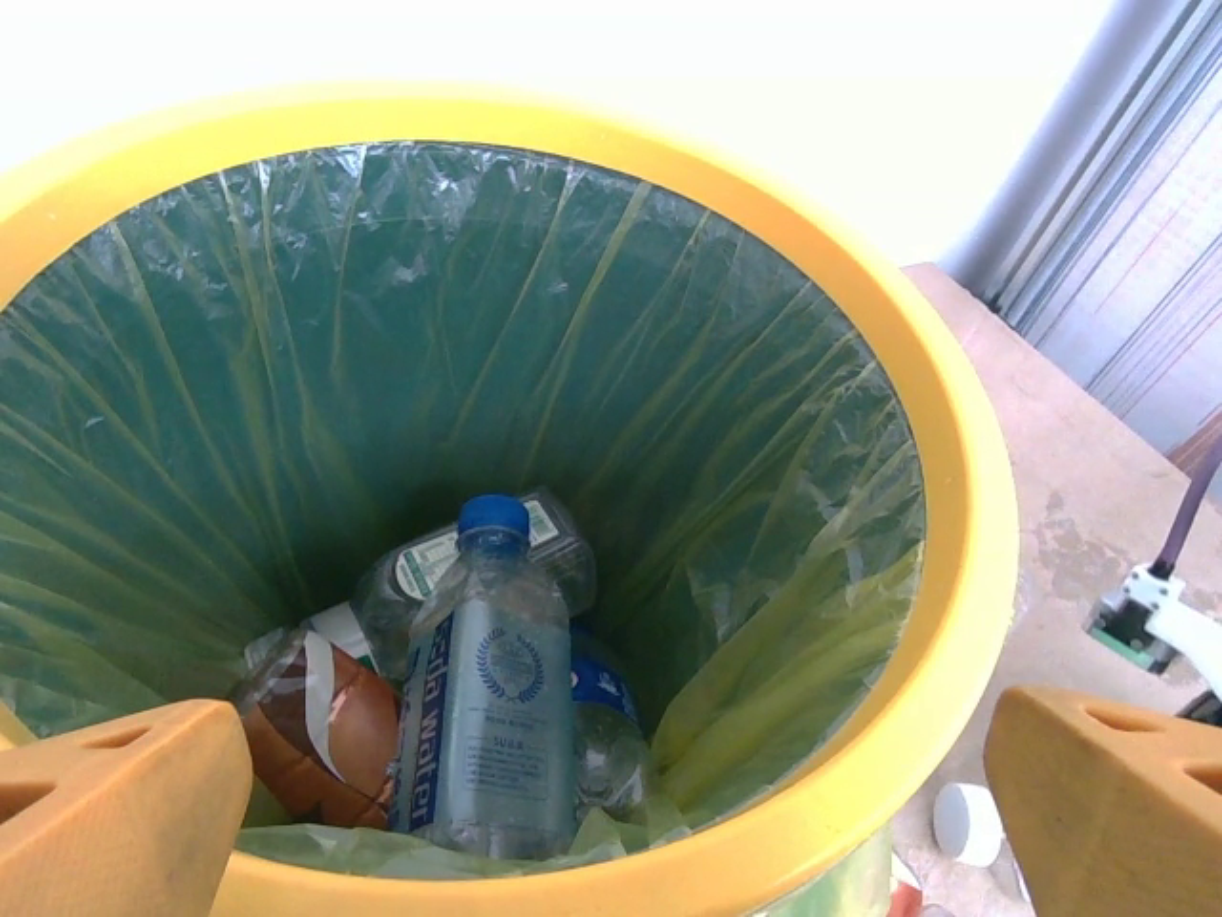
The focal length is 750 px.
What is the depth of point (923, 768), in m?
0.13
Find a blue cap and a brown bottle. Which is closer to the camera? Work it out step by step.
Blue cap: pixel (493, 514), depth ≈ 32.7 cm
Brown bottle: pixel (316, 721), depth ≈ 27.1 cm
Depths: 27.1 < 32.7
Closer: brown bottle
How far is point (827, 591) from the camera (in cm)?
21.8
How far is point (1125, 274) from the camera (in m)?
0.75
